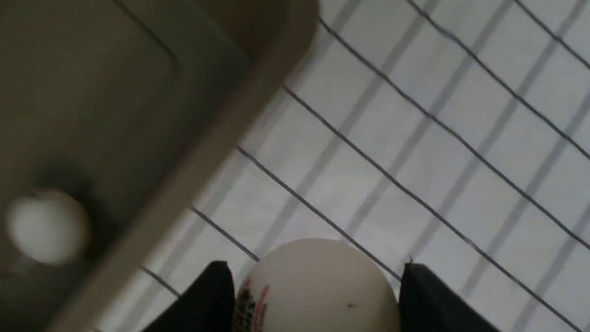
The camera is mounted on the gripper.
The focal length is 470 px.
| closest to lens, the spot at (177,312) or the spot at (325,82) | The spot at (177,312). |
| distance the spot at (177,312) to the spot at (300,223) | 20.9 centimetres. |
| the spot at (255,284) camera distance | 10.7 centimetres. |
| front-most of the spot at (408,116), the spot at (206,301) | The spot at (206,301). |
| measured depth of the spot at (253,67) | 29.3 centimetres. |
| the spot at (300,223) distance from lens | 29.7 centimetres. |
